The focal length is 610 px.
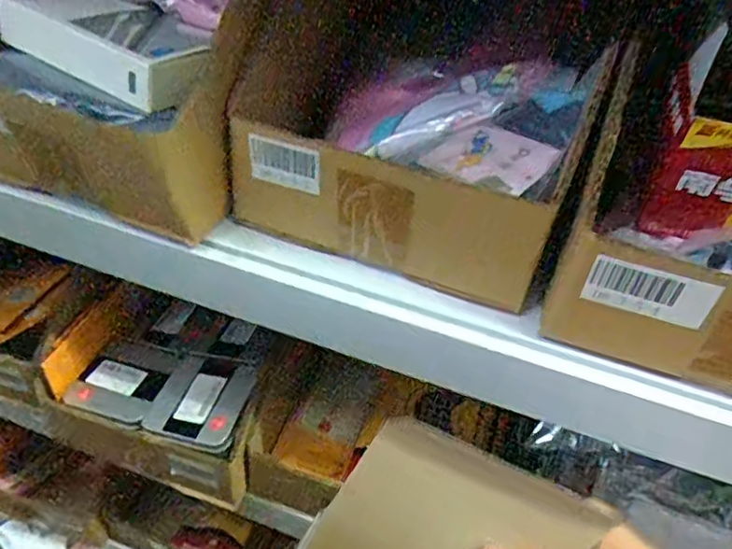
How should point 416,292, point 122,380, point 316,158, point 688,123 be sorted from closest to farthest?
point 688,123, point 316,158, point 416,292, point 122,380

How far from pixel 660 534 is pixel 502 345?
0.250 metres

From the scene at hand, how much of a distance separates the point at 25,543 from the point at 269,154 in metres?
0.856

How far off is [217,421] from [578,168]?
0.377 m

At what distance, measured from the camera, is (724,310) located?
302mm

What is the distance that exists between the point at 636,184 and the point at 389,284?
15.8 cm

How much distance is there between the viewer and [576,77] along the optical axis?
347 mm

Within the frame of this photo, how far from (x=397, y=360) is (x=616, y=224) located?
161 mm

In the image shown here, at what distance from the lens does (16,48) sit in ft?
1.353

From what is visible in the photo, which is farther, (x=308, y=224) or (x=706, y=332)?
(x=308, y=224)

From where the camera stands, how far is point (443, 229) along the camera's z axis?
1.161 ft

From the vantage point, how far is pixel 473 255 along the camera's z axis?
0.357 metres

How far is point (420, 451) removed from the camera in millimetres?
307

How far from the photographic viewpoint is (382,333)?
1.253 feet

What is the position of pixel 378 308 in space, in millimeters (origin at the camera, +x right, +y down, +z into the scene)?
(8, 21, 375)

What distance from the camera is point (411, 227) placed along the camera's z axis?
362 mm

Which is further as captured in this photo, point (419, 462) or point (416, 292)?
point (416, 292)

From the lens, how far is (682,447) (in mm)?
355

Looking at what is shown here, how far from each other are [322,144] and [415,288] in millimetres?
110

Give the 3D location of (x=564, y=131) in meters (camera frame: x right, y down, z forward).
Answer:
(0.115, -0.083, 0.350)

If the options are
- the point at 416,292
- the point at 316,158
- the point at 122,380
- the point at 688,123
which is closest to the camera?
the point at 688,123

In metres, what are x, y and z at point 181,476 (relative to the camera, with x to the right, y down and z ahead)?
(-0.172, 0.189, 0.566)

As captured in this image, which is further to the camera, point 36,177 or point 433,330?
point 36,177
